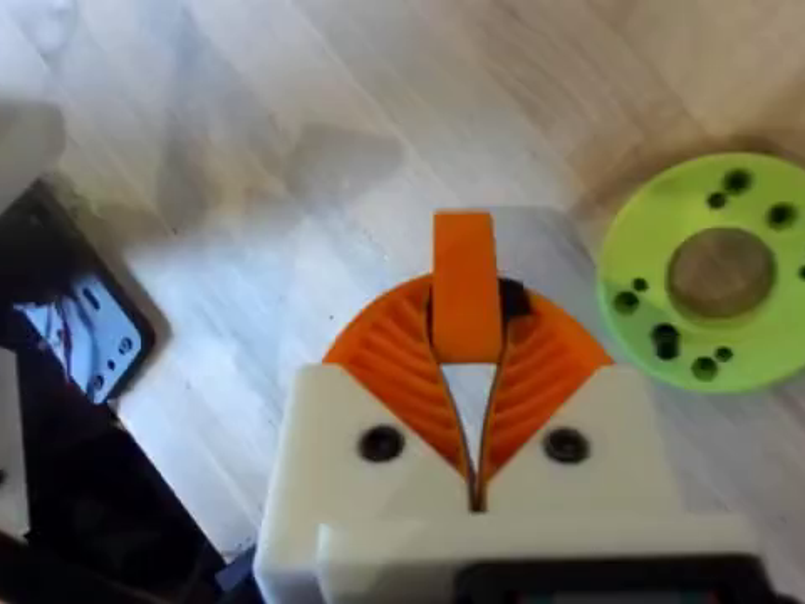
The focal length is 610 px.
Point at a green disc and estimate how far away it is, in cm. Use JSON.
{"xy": [745, 192], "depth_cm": 22.0}
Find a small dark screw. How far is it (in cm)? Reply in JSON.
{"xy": [566, 445], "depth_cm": 14.5}
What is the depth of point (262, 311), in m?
0.336
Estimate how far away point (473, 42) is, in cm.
26.8
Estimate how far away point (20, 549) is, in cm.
18.9
